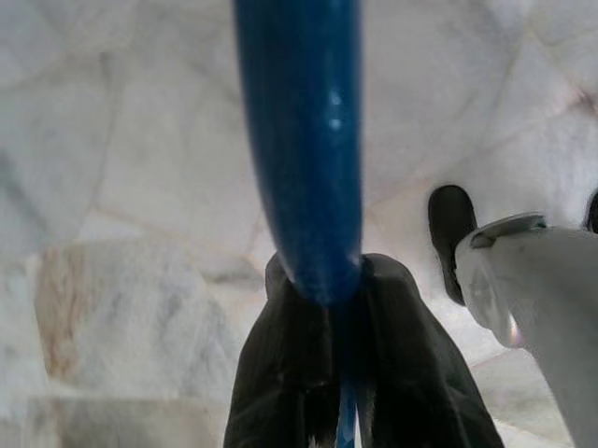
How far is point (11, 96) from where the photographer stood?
811 millimetres

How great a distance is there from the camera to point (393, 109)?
0.61 metres

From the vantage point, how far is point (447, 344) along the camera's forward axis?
6.4cm

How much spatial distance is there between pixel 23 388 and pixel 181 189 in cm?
59.1

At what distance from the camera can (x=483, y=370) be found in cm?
64.5

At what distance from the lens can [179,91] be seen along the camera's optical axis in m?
0.68

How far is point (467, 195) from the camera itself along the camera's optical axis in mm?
608

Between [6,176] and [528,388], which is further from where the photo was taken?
[6,176]

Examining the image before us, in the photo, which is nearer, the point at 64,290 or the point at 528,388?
the point at 528,388

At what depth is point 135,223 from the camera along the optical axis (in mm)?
729

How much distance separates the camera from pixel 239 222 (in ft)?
2.26

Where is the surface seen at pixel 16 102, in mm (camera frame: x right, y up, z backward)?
(-610, 265, -808)

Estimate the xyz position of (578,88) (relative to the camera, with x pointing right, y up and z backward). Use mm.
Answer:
(421, 208, -567)

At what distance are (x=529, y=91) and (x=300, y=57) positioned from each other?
641mm

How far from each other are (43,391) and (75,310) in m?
0.21

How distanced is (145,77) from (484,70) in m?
0.58

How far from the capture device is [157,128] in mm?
698

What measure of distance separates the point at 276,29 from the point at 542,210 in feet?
2.13

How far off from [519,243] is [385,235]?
0.37m

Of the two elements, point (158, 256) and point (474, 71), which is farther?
point (158, 256)

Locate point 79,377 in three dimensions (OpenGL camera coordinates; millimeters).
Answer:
(-469, -324, -802)
